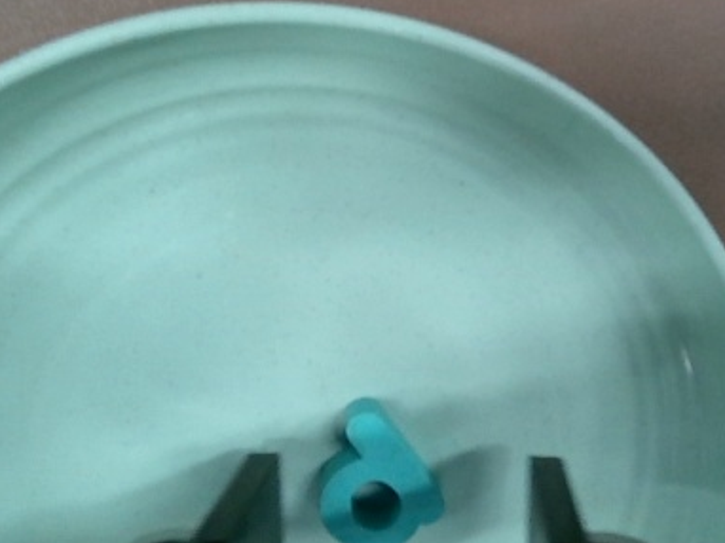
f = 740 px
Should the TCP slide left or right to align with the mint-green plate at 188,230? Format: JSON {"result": "left"}
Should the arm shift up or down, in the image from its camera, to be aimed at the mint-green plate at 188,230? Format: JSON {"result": "up"}
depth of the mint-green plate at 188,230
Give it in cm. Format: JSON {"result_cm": 14.8}
